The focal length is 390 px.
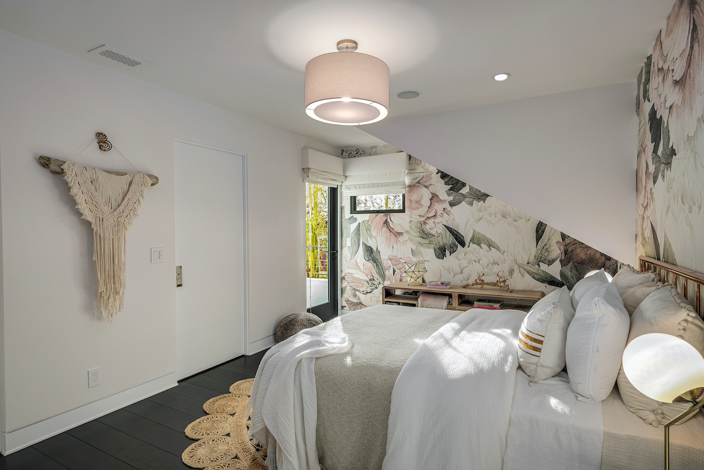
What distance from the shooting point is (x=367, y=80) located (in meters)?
2.15

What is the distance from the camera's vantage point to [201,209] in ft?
11.6

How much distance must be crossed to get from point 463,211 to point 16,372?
13.6 ft

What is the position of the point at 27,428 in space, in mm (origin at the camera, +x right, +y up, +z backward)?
(-1936, -1155, -2323)

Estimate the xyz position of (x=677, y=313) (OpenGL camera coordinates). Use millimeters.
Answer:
(1171, -283, -1404)

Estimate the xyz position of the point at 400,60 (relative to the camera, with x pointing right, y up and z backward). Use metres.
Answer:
(0.33, 1.17, -2.61)

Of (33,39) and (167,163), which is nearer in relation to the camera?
(33,39)

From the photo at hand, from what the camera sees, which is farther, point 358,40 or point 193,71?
point 193,71

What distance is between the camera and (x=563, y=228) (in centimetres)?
329

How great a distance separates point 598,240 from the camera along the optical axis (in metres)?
3.16

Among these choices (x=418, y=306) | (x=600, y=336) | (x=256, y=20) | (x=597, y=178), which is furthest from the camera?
(x=418, y=306)

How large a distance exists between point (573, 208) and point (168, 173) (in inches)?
132

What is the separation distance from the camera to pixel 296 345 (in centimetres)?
224

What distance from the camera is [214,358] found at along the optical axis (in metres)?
3.64

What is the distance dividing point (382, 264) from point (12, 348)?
3.76 metres

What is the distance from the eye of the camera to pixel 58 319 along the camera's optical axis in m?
2.49

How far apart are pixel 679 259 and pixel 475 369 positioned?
4.03 ft

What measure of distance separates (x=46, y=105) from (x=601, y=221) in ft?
13.3

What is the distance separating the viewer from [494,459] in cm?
150

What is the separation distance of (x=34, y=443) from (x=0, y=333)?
0.70 m

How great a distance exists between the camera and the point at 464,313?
2.92 metres

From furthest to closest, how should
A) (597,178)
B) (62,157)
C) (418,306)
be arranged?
(418,306)
(597,178)
(62,157)
